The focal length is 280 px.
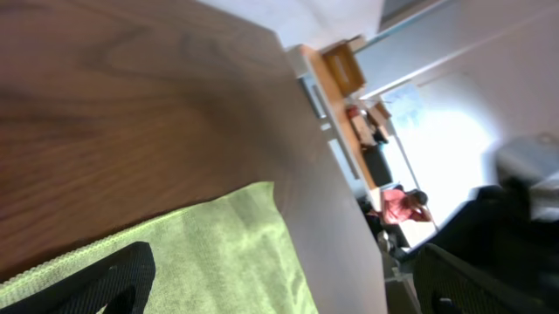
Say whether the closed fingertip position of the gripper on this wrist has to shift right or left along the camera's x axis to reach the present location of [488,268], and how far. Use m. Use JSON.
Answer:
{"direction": "right", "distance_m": 0.139}

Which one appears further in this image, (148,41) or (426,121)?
(426,121)

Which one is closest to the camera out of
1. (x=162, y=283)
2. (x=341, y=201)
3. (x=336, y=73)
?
(x=162, y=283)

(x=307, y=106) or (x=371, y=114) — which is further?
(x=371, y=114)

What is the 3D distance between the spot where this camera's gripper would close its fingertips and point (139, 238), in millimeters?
146

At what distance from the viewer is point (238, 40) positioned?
54.0 centimetres

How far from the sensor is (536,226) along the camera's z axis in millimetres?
188

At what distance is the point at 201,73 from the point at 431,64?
10.392 ft

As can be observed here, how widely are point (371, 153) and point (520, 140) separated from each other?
1337 millimetres

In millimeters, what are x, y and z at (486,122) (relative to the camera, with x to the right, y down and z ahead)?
(2156, -368, 2955)

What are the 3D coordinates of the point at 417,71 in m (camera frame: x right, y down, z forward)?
(1.442, -0.903, 2.973)

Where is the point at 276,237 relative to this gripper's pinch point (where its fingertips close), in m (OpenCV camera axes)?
(-0.005, 0.072, 0.278)

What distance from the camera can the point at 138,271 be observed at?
0.087 meters

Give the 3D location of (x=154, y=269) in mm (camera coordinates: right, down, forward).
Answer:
(-44, 39, 99)

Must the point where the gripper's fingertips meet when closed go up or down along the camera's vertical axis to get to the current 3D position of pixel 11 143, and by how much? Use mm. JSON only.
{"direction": "up", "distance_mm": 41}

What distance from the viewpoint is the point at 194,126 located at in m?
0.311

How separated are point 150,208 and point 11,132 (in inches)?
3.77

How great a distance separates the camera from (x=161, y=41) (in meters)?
0.316

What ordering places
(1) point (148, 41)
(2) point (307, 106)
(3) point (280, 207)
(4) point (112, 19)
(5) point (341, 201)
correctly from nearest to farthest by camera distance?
(4) point (112, 19) < (1) point (148, 41) < (3) point (280, 207) < (5) point (341, 201) < (2) point (307, 106)

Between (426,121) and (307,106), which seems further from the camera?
(426,121)

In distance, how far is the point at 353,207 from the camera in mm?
874

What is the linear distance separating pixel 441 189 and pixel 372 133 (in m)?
2.011

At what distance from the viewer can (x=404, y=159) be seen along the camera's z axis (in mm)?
3264

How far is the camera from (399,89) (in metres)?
3.090

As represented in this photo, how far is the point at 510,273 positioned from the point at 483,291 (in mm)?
153

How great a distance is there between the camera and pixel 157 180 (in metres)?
0.236

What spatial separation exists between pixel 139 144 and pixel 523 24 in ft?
11.913
